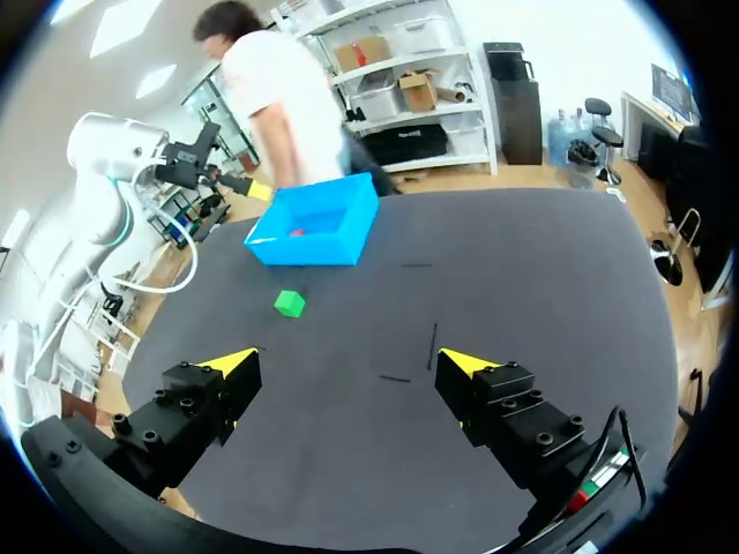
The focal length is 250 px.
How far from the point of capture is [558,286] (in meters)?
0.229

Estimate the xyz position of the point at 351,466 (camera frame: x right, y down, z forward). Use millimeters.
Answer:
(-5, 210, 197)

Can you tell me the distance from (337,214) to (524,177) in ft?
5.204

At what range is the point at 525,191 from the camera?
0.350 m

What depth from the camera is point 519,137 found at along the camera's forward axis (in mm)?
1293

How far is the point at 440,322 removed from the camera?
0.901 ft

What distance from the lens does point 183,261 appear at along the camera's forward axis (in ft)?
9.469

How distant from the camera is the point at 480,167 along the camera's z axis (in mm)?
1592

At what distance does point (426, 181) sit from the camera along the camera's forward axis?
1721mm

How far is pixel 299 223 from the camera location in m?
0.542

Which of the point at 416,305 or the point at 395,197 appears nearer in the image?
the point at 416,305

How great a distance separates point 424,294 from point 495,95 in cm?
180.1

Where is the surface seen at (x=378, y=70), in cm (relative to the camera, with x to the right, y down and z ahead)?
(15.8, -145.7, 135.4)

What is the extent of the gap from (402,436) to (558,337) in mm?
202

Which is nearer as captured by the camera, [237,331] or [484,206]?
[484,206]

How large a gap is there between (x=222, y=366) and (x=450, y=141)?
6.080ft

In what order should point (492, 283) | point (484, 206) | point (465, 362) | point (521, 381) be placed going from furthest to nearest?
1. point (484, 206)
2. point (492, 283)
3. point (465, 362)
4. point (521, 381)

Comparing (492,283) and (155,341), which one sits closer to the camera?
(492,283)

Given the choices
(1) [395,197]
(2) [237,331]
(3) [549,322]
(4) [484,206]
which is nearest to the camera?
(3) [549,322]

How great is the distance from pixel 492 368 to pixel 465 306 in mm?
214

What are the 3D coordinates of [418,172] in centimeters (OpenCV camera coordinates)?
(48.3, -75.6, 176.5)

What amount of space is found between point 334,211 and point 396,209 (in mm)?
140

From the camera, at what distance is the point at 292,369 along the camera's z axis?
1.010 feet
